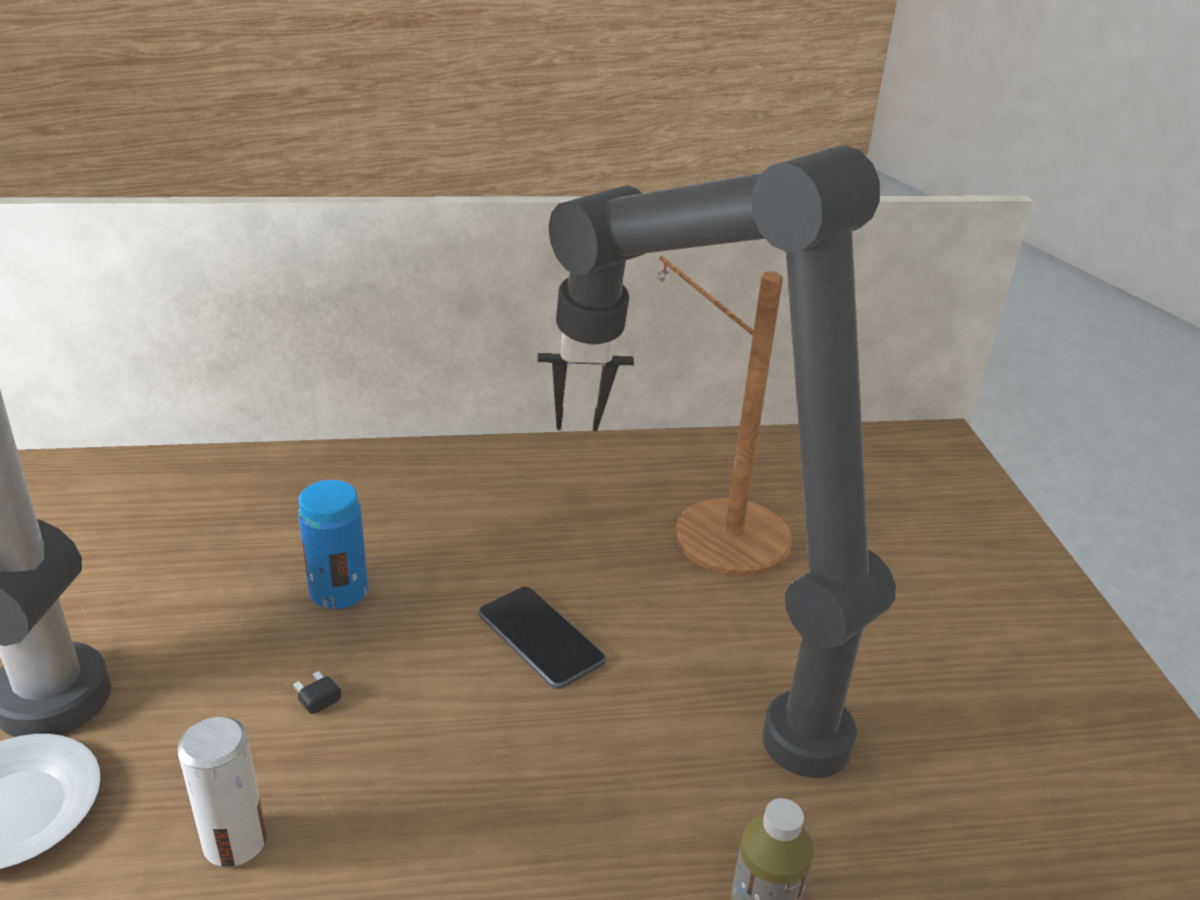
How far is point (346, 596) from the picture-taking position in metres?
1.17

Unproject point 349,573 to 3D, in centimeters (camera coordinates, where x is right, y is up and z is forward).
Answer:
(-27.1, -13.4, 115.2)

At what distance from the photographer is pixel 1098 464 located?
2940 mm

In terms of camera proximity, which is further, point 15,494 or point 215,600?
point 215,600

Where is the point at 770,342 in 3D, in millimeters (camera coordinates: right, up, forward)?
(185, 116, 1153)

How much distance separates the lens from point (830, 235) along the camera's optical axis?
799 millimetres

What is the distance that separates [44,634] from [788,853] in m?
0.69

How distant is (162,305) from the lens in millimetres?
1319

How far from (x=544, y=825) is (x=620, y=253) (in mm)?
517

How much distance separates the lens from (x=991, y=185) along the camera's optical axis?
4368 mm

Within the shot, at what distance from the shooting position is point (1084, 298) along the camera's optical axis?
385.5 cm

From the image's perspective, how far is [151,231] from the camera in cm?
126.5

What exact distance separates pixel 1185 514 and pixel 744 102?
2.55 metres

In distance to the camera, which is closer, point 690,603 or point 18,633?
point 18,633

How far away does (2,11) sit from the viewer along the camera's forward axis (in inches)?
122.63

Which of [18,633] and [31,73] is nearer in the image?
[18,633]

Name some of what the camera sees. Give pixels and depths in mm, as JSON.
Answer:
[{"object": "bottle", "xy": [774, 855], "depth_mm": 833}, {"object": "phone", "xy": [542, 637], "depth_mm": 1146}]

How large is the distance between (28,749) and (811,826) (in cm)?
72.4
